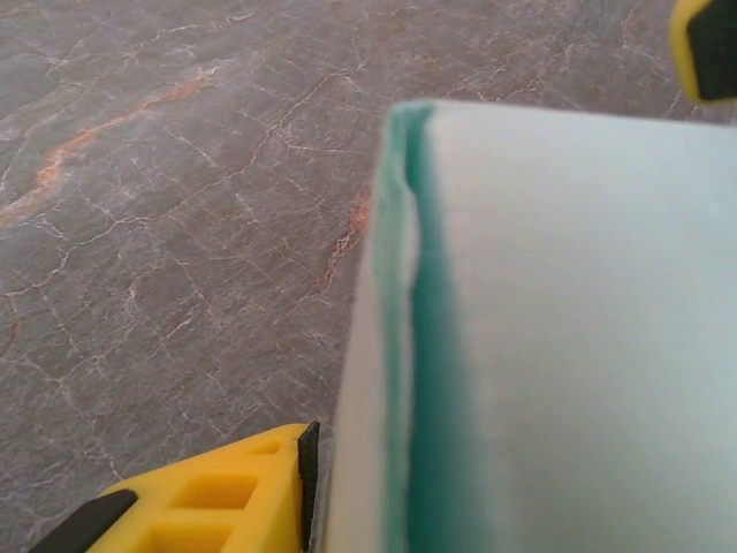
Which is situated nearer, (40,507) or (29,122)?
(40,507)

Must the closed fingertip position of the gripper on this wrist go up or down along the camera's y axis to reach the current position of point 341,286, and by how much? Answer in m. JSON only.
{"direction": "up", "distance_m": 0.032}

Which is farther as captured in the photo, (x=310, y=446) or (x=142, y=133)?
(x=142, y=133)

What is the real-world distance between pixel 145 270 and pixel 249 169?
54mm

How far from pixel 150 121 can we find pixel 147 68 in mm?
36

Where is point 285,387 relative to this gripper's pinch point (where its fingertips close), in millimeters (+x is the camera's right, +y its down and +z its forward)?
(-23, -4, 32)

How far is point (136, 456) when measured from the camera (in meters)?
0.112

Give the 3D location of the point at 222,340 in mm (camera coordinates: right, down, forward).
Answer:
(-41, 18, 131)

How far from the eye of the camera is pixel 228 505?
73 millimetres

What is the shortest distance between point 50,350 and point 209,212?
0.063 metres

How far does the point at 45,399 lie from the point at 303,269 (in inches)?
3.09

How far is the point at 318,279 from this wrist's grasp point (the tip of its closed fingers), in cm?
6.5

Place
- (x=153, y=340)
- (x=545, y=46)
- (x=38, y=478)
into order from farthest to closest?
(x=545, y=46)
(x=153, y=340)
(x=38, y=478)

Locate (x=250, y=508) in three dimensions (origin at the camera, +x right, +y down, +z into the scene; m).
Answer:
(-0.015, 0.031, 0.060)

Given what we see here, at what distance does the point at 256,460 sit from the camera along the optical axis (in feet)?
0.240

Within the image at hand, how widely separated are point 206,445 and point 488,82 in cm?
20.2

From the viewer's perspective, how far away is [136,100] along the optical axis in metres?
0.184

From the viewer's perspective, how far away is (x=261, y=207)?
160mm

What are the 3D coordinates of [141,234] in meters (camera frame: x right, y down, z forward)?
(-0.073, -0.014, 0.148)

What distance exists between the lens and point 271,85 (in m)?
0.199

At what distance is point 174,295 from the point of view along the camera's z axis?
137mm

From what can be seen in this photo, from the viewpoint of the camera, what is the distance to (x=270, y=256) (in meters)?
0.149

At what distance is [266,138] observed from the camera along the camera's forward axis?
0.181 meters

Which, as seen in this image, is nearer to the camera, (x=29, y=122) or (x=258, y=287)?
(x=258, y=287)

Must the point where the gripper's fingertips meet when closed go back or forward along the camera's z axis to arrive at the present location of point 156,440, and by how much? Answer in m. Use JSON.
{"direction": "forward", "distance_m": 0.021}

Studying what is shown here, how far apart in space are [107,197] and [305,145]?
2.93 inches

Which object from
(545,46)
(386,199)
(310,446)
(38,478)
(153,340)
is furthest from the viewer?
(545,46)
